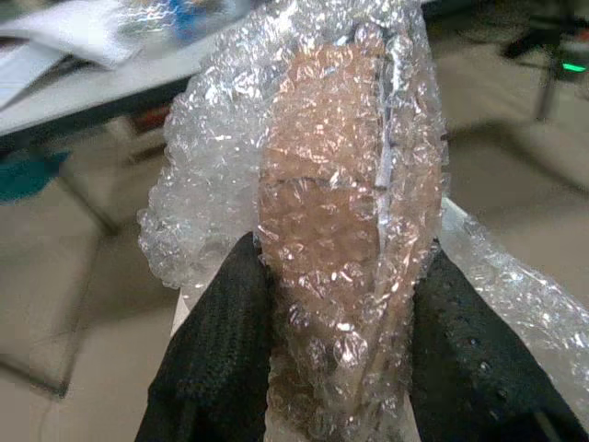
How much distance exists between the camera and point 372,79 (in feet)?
0.282

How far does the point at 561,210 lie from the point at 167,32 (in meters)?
0.929

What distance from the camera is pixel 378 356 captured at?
7.4cm

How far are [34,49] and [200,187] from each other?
1.615 ft

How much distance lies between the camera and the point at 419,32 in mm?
91

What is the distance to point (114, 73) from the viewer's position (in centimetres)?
43.1

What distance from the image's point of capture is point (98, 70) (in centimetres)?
45.5

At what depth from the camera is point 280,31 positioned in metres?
0.101

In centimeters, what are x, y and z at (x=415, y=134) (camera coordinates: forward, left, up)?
(8.2, -2.6, 1.9)

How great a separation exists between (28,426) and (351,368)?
118.3 centimetres

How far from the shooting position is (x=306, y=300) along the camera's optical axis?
7.8 cm

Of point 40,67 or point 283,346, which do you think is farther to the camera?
point 40,67

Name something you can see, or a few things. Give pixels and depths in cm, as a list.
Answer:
- bubble-wrap bag [341,211]: 7.6 cm

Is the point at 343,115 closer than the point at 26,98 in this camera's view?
Yes

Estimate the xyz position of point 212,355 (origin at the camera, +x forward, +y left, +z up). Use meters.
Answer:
(0.061, 0.014, -0.022)

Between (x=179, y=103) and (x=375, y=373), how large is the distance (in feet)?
0.286

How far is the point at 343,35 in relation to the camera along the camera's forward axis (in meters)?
0.094

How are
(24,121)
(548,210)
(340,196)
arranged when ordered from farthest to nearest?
1. (548,210)
2. (24,121)
3. (340,196)
